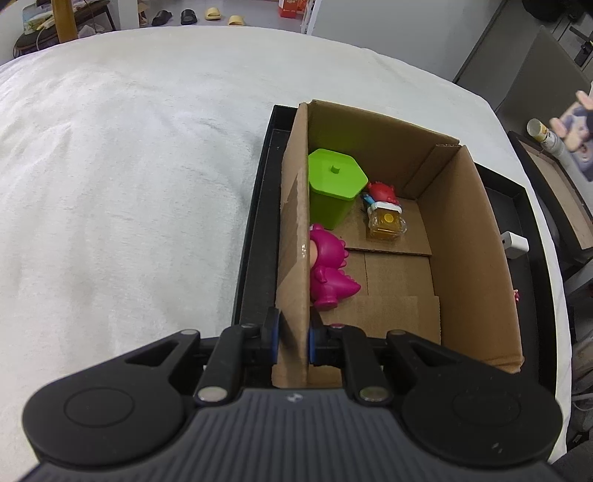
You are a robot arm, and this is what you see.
Is a black tray visible? Answer yes or no.
Yes.
Find the lime-green hexagonal container and give the pixel.
(335, 185)
How far into the scene is the plain white cloth @ (130, 178), counting from the camera (centimetres)?
23.9cm.
Where along the depth axis is the red toy @ (382, 191), counting from the camera (centimetres)?
24.4cm.
